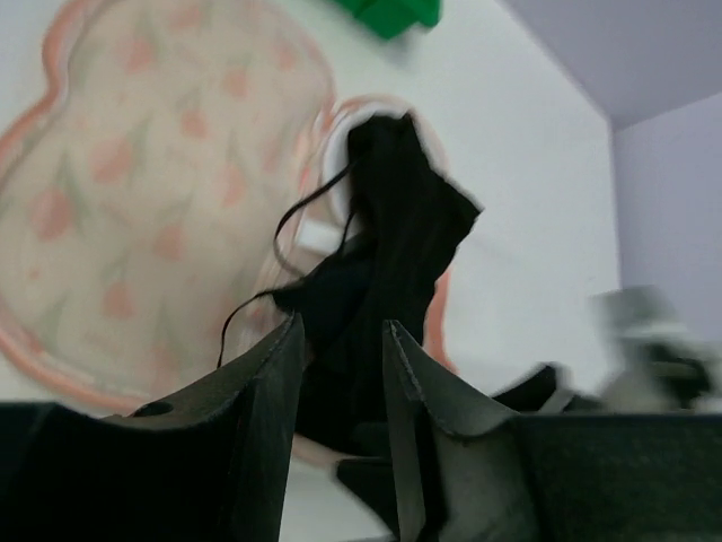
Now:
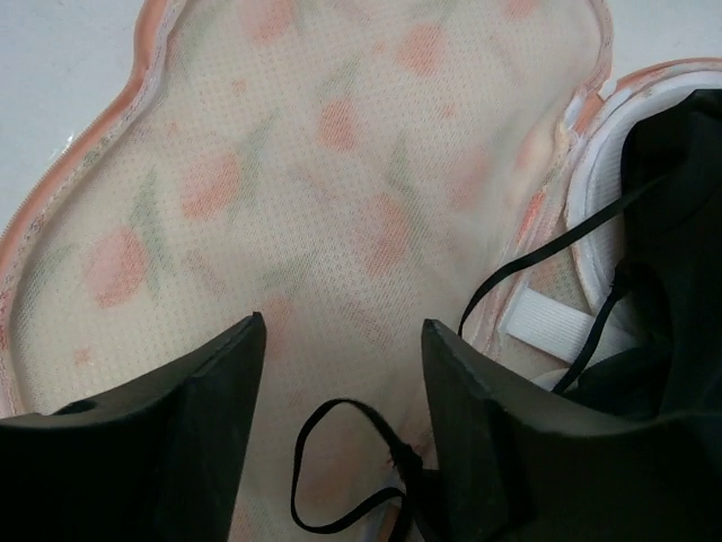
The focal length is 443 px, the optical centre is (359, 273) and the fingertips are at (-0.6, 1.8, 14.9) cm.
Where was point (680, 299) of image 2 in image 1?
[379, 211]
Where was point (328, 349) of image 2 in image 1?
[207, 251]
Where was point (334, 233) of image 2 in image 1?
[199, 186]
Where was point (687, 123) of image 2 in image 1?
[372, 130]
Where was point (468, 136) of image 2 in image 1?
[268, 132]
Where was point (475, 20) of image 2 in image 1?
[263, 70]
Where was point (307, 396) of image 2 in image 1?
[197, 278]
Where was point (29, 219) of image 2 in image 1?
out of view
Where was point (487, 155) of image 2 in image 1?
[279, 144]
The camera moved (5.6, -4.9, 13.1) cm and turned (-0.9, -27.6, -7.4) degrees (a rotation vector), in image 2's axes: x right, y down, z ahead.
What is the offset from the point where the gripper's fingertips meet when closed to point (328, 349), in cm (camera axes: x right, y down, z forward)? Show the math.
Match in image 1: (207, 251)
Lens distortion: small
With the camera's turn undone = (207, 251) rotated by (0.9, 27.6, 7.4) degrees = (430, 240)
Shift in y = 240 − 349 = -109 px
Pixels from centre = 240 − 273 = -33 px
Depth = (focal length × move down − pixels from centre × move ahead) ÷ shift = (443 × (-4.9) − (-33) × 13.1) ÷ (-109) = (-2170.7 − (-432.3)) ÷ (-109) = -1738.4 ÷ (-109) = 15.9 cm
Right of the camera = (x − centre x) × depth ÷ focal length = (328 − 359) × 15.9 ÷ 443 = -1.1 cm
Down from the camera = (y − centre y) × depth ÷ focal length = (349 − 273) × 15.9 ÷ 443 = 2.7 cm
From the fingertips = (right, down, depth) − fingertips = (-1.1, 2.7, 15.9) − (-0.6, 1.8, 14.9) = (-0.5, 0.9, 1.0) cm
Would closing now pinch that exact spot? maybe
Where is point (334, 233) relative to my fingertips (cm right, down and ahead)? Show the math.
Match in image 1: (199, 186)
Lens distortion: small
With the camera's turn undone = (199, 186) rotated by (0.9, 27.6, 7.4) degrees = (431, 177)
Shift in x = 431 − 334 = 97 px
Pixels from centre = 431 − 359 = 72 px
Depth = (focal length × move right − pixels from centre × move ahead) ÷ shift = (443 × 5.6 − 72 × 13.1) ÷ 97 = (2480.8 − 943.2) ÷ 97 = 1537.6 ÷ 97 = 15.9 cm
Right of the camera = (x − centre x) × depth ÷ focal length = (334 − 359) × 15.9 ÷ 443 = -0.9 cm
Down from the camera = (y − centre y) × depth ÷ focal length = (233 − 273) × 15.9 ÷ 443 = -1.4 cm
From the fingertips = (right, down, depth) − fingertips = (-0.9, -1.4, 15.9) − (-0.6, 1.8, 14.9) = (-0.3, -3.2, 1.0) cm
Would closing now pinch that exact spot? no
